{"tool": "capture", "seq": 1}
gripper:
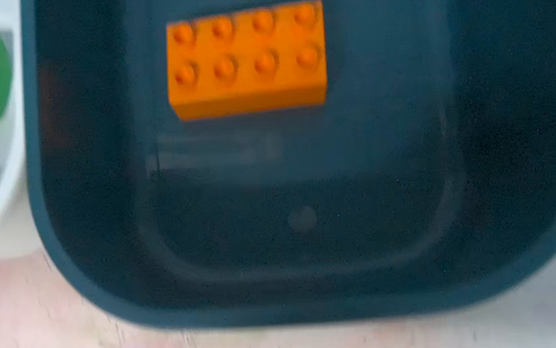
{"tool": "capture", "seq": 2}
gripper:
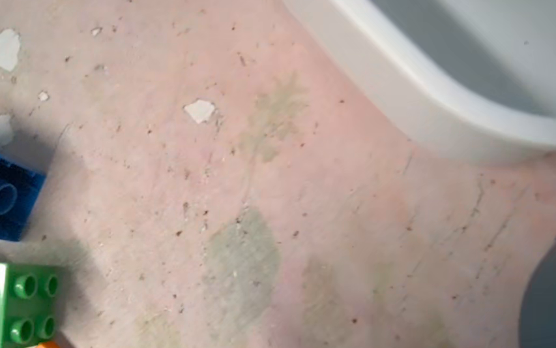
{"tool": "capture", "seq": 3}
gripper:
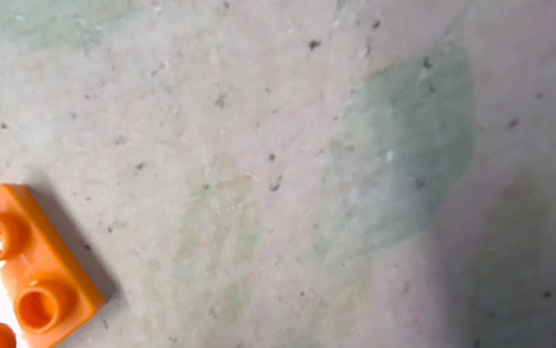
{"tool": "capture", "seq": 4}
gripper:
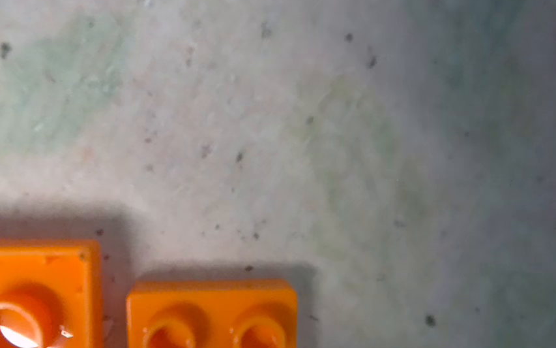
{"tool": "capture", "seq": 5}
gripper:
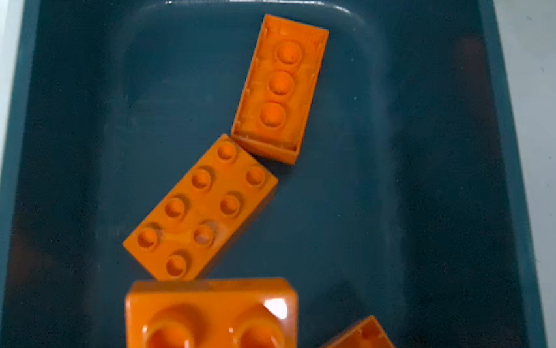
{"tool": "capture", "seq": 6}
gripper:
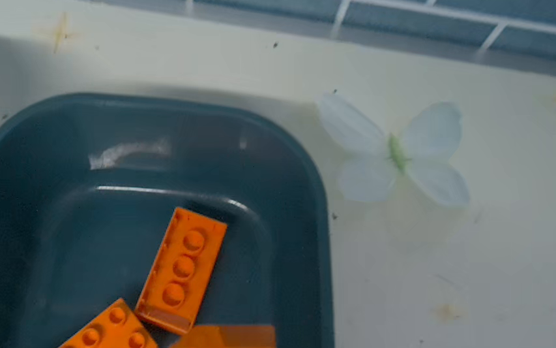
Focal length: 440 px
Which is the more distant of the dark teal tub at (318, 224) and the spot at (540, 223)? spot at (540, 223)
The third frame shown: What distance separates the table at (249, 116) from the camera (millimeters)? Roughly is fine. 102
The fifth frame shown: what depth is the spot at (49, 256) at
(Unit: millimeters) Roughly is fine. 149
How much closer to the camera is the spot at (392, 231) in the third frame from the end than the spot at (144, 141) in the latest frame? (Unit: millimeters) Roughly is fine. 144
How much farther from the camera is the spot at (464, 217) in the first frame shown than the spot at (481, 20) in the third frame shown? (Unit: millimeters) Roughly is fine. 73
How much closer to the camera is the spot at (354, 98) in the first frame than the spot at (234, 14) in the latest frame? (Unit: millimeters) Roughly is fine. 182
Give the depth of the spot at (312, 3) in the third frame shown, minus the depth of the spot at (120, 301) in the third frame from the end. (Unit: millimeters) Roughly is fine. 22
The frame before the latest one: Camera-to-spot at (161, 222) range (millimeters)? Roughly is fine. 178
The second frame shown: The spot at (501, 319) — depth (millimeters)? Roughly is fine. 167
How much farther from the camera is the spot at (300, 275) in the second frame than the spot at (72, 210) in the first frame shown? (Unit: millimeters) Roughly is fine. 29
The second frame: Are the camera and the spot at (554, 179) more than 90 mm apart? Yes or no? Yes.
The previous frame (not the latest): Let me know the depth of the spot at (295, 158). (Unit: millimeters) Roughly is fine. 206
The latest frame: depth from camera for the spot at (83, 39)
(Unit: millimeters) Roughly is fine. 321
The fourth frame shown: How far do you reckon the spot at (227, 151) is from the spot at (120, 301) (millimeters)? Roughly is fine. 36
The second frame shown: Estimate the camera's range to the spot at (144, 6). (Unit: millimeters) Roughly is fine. 200
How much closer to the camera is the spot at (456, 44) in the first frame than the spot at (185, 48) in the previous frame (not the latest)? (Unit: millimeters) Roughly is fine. 30
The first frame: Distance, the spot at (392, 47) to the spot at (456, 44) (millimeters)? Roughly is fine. 24
